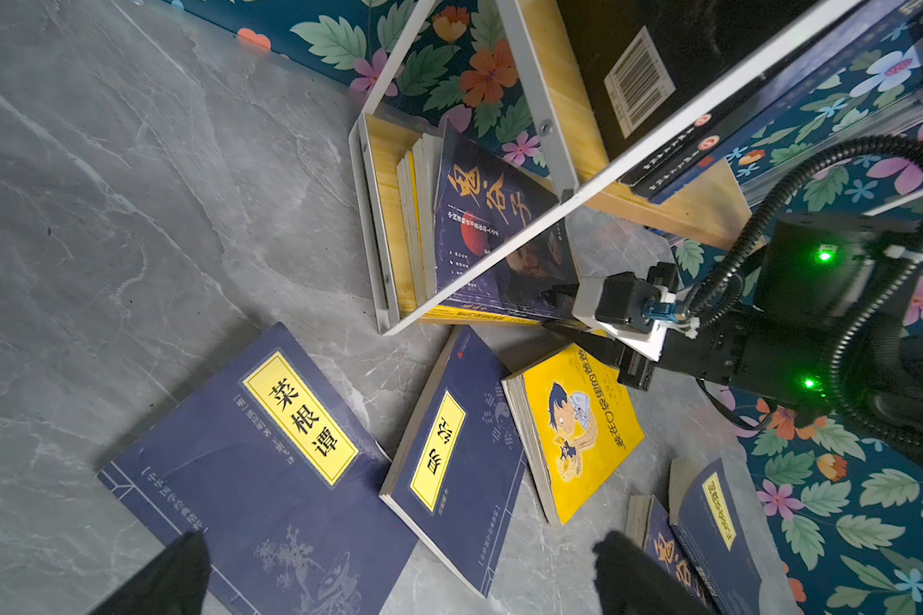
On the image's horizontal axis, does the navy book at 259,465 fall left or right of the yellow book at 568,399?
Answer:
Left.
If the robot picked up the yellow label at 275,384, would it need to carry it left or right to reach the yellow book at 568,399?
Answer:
Right.
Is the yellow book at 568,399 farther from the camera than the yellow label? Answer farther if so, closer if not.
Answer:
Farther.
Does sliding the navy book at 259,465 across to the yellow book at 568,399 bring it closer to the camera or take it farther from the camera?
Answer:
Farther.
